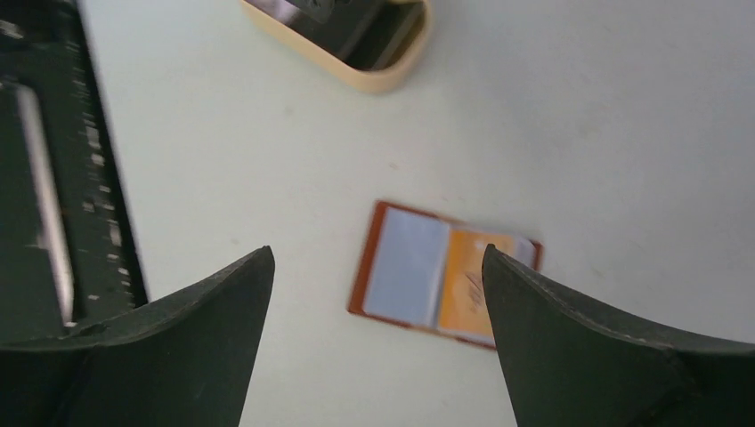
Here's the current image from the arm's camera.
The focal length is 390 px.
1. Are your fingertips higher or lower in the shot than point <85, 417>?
Higher.
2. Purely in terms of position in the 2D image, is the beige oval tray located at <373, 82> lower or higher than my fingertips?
Higher.
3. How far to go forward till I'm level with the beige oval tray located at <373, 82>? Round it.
23 centimeters.
